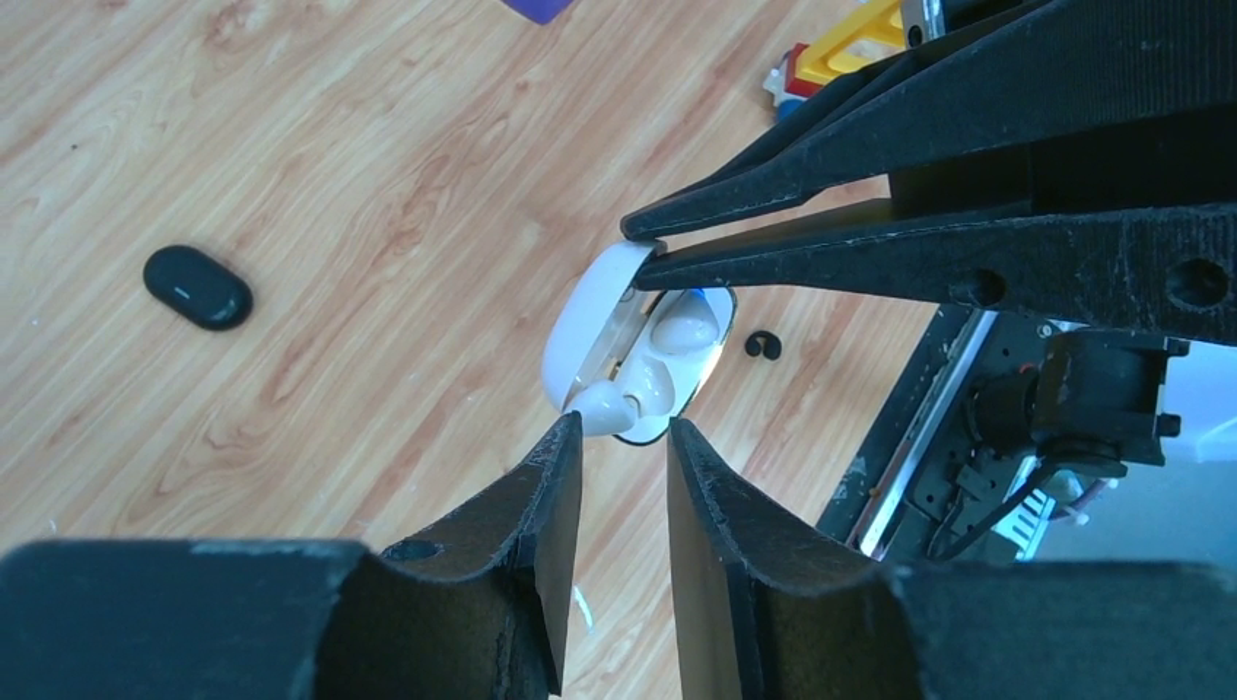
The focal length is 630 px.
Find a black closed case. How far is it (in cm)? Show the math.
Position in the image: (197, 286)
Endpoints: (181, 314), (215, 261)
Apparent size = sqrt((215 - 181)^2 + (314 - 261)^2) = 63 px
Physical size ≈ 3.8 cm
Distance from the camera = focal length * physical size / apparent size = 630 * 3.8 / 63 = 38.0 cm
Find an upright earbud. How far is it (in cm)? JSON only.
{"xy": [606, 398], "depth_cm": 15.8}
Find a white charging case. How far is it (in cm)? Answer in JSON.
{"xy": [584, 312], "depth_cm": 16.0}
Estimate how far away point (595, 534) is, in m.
0.43
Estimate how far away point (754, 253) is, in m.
0.14
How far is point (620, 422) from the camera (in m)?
0.16
